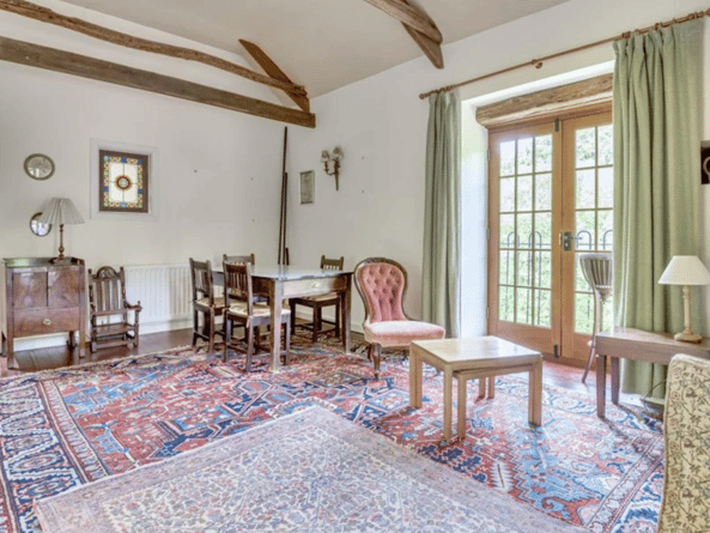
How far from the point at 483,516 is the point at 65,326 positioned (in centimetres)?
406

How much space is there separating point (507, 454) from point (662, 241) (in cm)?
186

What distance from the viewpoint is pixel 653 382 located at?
121 inches

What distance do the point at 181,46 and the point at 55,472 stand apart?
499 centimetres

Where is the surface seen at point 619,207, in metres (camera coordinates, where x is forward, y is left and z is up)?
(3.32, -1.91, 0.42)

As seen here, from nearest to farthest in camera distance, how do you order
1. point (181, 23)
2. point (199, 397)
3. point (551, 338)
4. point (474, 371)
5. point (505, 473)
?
point (505, 473), point (474, 371), point (199, 397), point (551, 338), point (181, 23)

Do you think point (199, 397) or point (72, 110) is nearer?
point (199, 397)

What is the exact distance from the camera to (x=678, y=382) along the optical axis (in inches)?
49.4

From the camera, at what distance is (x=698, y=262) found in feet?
8.92

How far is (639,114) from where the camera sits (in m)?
3.17

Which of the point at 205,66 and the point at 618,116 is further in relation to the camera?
the point at 205,66

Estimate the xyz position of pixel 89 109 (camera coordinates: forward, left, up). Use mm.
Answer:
(4891, 2869, 1692)

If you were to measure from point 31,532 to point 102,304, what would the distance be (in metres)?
3.46

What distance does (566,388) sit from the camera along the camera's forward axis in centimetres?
349

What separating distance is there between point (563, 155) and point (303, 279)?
8.51 feet

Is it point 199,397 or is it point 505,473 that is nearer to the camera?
point 505,473

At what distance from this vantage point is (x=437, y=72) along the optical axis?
4.69 meters

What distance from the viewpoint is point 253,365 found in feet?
13.1

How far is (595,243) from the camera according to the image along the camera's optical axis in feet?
13.0

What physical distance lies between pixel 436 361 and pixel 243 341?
7.64 ft

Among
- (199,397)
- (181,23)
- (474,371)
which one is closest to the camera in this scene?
(474,371)

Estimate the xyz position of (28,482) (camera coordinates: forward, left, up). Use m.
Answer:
(2.06, 1.49, -0.98)

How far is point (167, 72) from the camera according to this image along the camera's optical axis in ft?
17.9
